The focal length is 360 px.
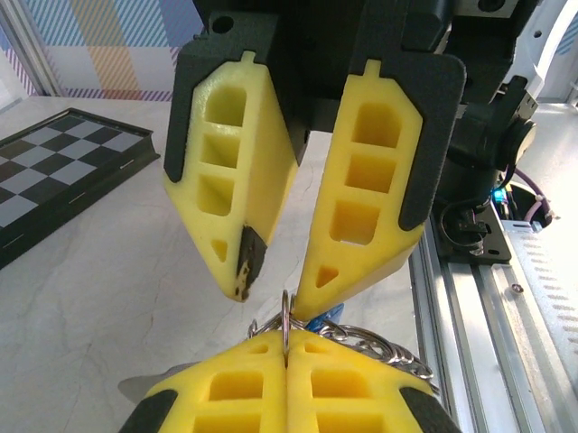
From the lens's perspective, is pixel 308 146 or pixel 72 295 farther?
pixel 308 146

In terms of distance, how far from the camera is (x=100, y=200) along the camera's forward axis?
0.453 meters

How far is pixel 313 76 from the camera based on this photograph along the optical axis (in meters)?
0.119

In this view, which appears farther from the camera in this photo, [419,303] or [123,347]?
[419,303]

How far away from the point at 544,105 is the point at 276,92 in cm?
71.6

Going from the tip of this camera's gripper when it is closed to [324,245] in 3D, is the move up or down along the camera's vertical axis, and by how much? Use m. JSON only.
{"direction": "up", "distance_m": 0.028}

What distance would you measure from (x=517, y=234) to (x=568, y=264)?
0.174 feet

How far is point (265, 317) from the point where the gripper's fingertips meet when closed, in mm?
235

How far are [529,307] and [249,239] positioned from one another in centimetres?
33.1

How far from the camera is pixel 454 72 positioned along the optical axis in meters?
0.077

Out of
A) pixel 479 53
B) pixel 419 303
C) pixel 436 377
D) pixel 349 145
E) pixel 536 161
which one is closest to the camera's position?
pixel 349 145

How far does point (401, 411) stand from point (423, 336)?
10.96 inches

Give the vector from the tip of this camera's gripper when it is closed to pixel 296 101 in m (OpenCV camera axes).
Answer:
(0.003, -0.074, 0.026)

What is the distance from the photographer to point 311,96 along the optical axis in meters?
0.130

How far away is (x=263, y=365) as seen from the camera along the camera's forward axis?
0.072 m

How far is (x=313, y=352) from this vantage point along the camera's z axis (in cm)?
8.0

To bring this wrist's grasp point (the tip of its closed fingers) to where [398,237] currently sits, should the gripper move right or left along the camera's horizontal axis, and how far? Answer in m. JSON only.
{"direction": "right", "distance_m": 0.025}

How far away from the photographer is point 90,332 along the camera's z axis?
31.4 cm

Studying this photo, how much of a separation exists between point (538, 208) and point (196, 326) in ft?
1.331

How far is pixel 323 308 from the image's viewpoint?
0.090 meters

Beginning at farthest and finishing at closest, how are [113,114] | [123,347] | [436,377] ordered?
1. [113,114]
2. [123,347]
3. [436,377]

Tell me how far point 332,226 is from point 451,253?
1.042ft

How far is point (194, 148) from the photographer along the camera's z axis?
3.70 inches

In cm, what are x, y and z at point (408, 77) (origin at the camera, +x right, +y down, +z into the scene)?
(2.8, -3.2, 8.0)

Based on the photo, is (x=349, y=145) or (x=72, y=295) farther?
(x=72, y=295)

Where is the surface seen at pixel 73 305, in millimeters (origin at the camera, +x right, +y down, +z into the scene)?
(-201, 84, 336)

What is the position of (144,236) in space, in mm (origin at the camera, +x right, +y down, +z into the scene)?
(-158, 22, 402)
